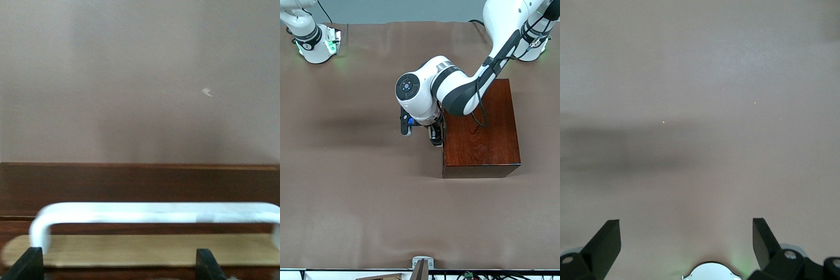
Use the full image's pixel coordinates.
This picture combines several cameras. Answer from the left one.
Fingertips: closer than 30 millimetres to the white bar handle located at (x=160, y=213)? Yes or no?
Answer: no
